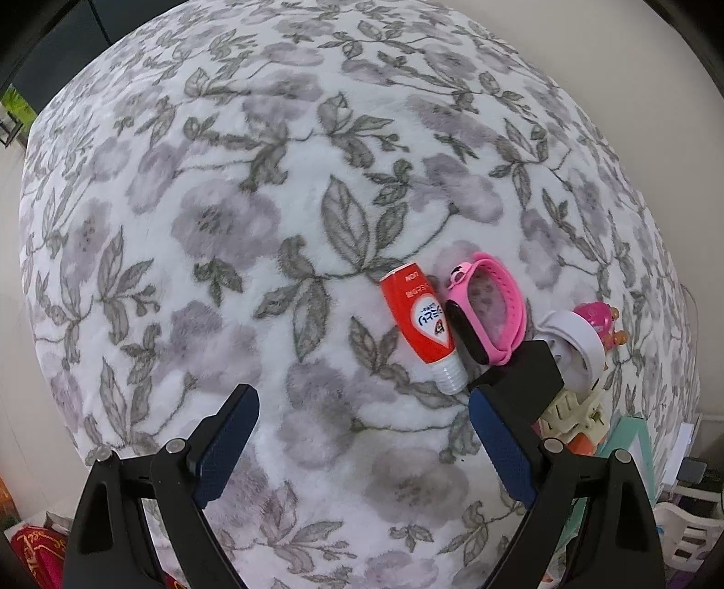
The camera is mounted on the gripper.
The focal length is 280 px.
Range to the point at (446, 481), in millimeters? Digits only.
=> 144
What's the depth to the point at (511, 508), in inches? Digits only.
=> 5.7
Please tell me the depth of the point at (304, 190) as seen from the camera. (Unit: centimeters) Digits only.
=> 16.3
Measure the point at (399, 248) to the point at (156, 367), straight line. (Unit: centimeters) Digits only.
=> 16.4
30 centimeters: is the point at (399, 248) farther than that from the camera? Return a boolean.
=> false
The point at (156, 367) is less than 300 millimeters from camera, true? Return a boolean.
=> true
